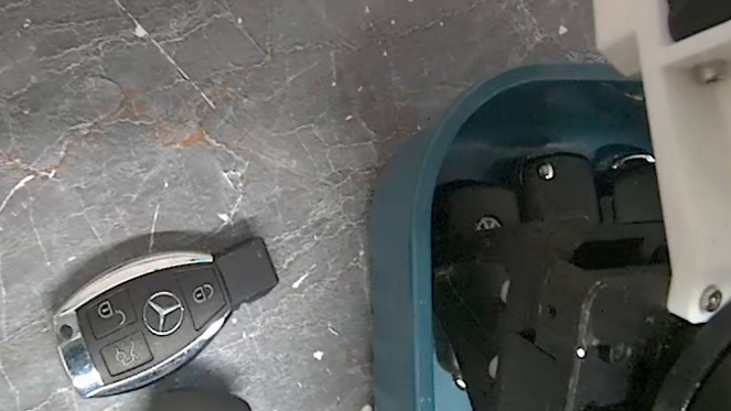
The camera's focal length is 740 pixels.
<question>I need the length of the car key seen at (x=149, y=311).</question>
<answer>2.8 inches</answer>
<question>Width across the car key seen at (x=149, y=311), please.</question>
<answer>1.4 inches</answer>
